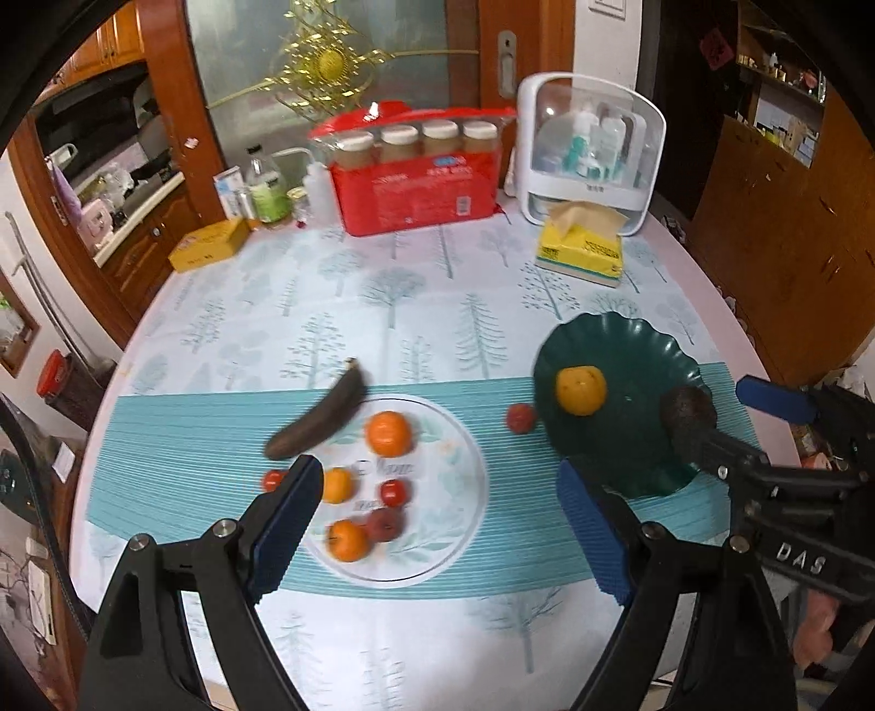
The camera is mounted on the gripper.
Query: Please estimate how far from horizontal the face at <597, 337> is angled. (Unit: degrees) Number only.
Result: 23
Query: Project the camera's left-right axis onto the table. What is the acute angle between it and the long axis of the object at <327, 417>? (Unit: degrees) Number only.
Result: 53
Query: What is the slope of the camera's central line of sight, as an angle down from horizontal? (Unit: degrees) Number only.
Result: 52
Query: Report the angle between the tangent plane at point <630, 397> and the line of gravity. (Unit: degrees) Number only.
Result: 89
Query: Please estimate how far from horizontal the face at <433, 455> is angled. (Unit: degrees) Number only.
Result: 0
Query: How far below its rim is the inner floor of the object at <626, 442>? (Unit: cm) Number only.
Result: 2
